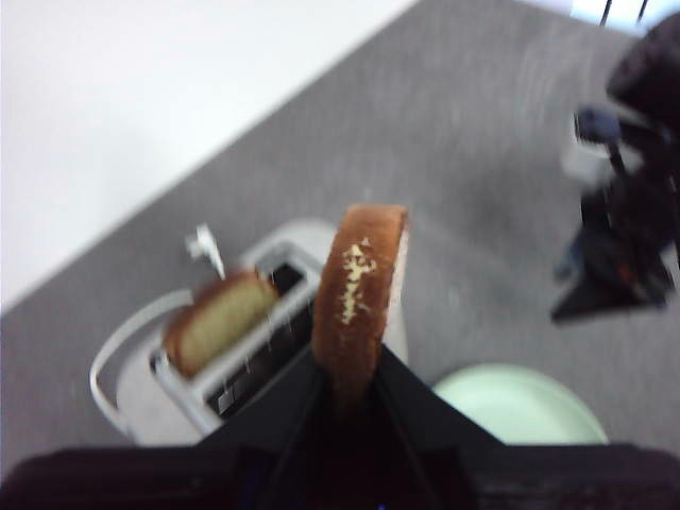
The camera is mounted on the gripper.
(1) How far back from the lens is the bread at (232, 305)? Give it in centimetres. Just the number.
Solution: 40.7
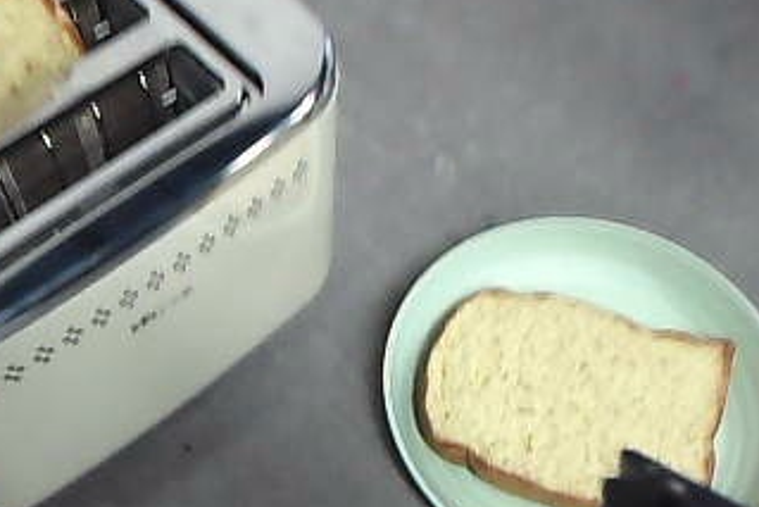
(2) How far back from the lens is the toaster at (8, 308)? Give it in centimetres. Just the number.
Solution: 39.0
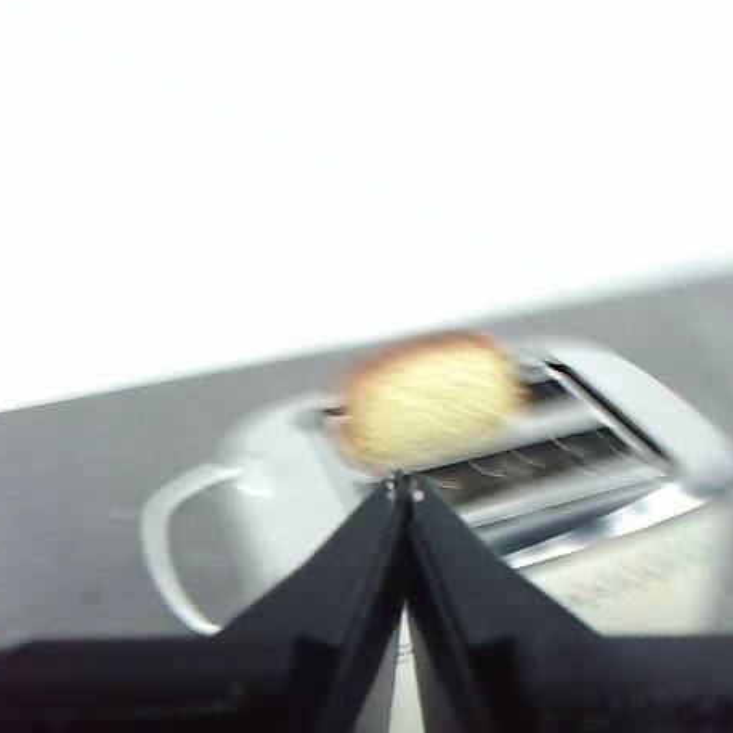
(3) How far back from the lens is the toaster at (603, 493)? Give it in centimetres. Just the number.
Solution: 34.8
